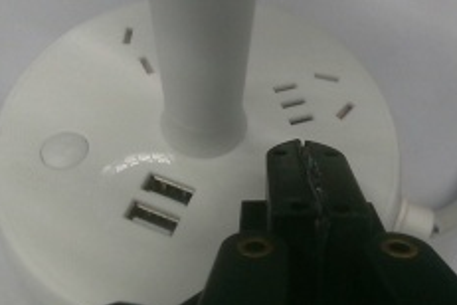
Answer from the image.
<question>If the picture were flipped upside down, would the round button at x=64, y=147 be above the stem at x=204, y=30?</question>
<answer>Yes</answer>
<question>After a left-right flip of the picture, where would the round button at x=64, y=147 sit relative to the stem at x=204, y=30: left or right?</question>
<answer>Right</answer>
<question>Which side of the round button at x=64, y=147 is the stem at x=204, y=30 not on, left or right?</question>
<answer>Left</answer>
